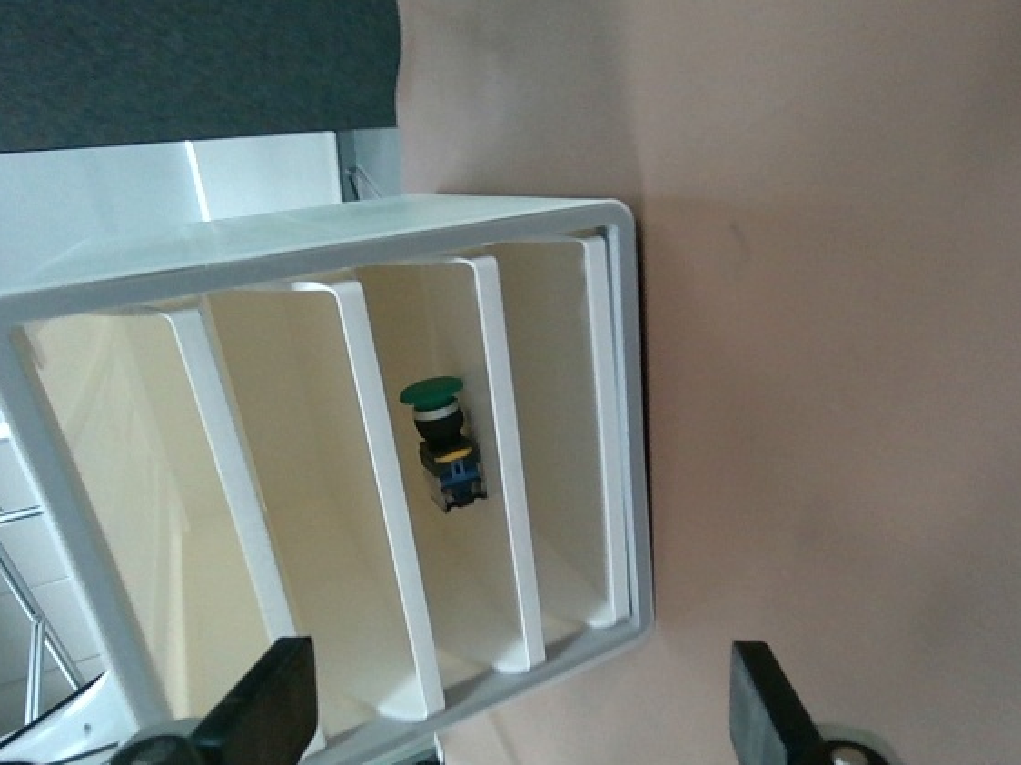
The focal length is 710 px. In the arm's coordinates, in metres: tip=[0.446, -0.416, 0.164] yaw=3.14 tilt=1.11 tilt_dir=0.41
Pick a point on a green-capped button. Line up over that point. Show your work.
Green-capped button: pixel (438, 442)
Where the gripper would land: (976, 482)
Gap right in the picture ≈ -0.253 m
Gap up in the picture ≈ -0.071 m (measured parallel to the ground, though from here the point appears above the landing spot)
Picture right, in the arm's axes = (cos(yaw), sin(yaw)) = (cos(3.14), sin(3.14)) = (-1.000, 0.002)
Picture up, in the arm's axes = (-sin(yaw), cos(yaw)) = (-0.002, -1.000)
Move = gap right × picture right + gap up × picture up = -0.253 × (-1.000, 0.002) + (-0.071) × (-0.002, -1.000) = (0.253, 0.070) m
Goal = tip + move = (0.446, -0.416) + (0.253, 0.070) = (0.699, -0.346) m
Distance to move = √(0.253² + 0.070²) = 0.263 m
Lined up before the move (within 0.02 m)? 0.263 ≥ 0.02, so no
